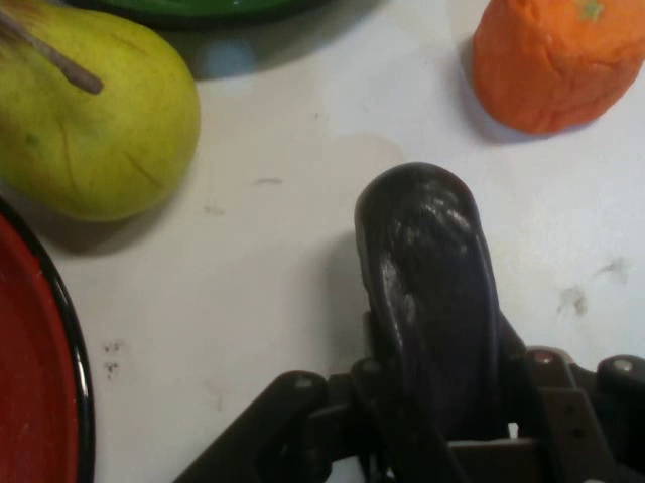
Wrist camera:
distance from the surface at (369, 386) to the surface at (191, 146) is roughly 13 cm
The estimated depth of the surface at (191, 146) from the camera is 22 cm.
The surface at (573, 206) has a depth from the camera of 24 cm.
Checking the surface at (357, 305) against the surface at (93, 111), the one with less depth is the surface at (93, 111).
